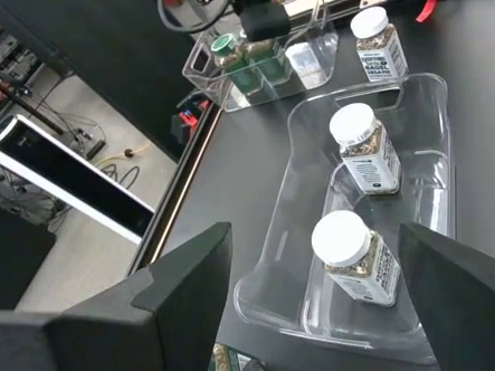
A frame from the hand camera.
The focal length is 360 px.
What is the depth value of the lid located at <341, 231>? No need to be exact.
29 centimeters
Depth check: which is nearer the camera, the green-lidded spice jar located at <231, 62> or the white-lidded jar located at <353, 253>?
the white-lidded jar
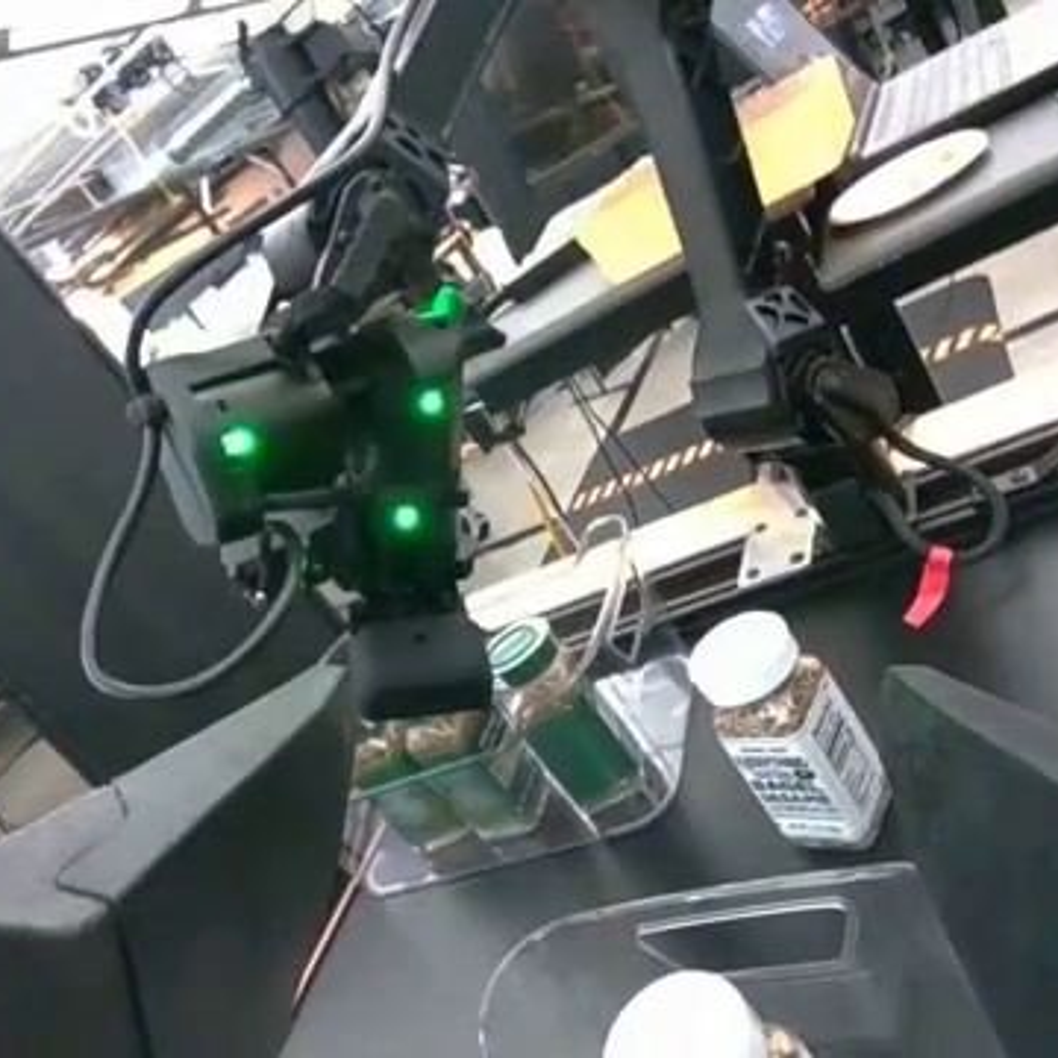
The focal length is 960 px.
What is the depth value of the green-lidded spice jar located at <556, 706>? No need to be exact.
50 centimeters
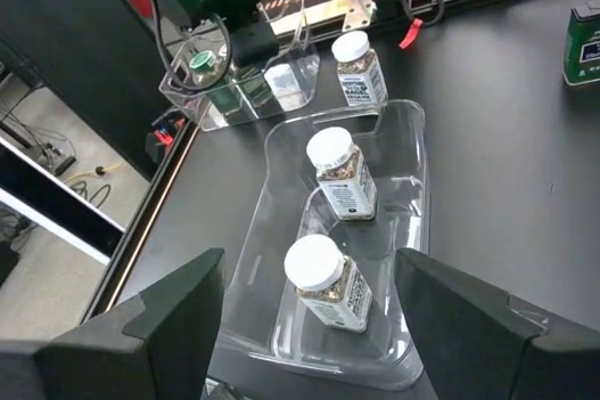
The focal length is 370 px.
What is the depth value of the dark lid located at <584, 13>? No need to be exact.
35 centimeters
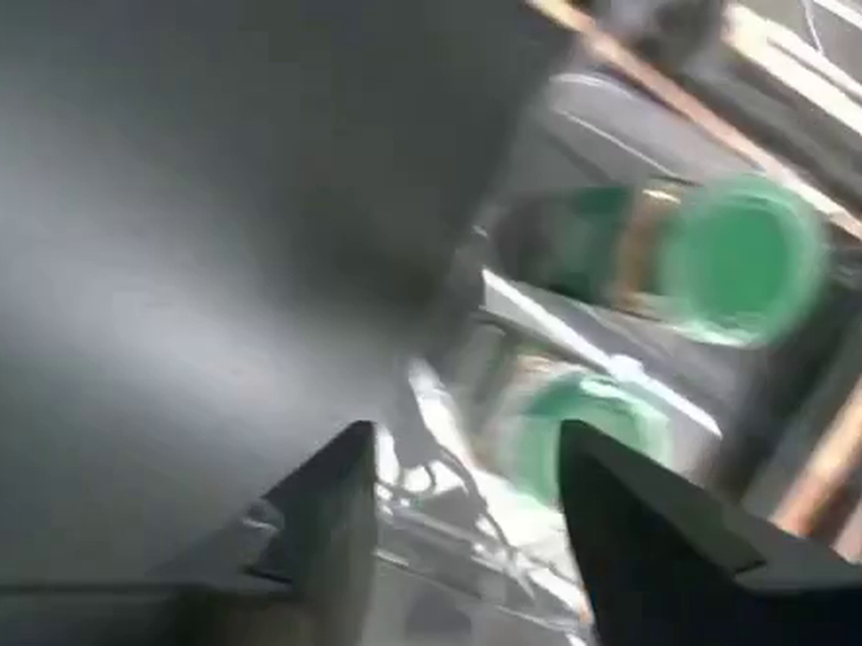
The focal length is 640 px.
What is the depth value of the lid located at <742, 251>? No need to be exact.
16 centimeters
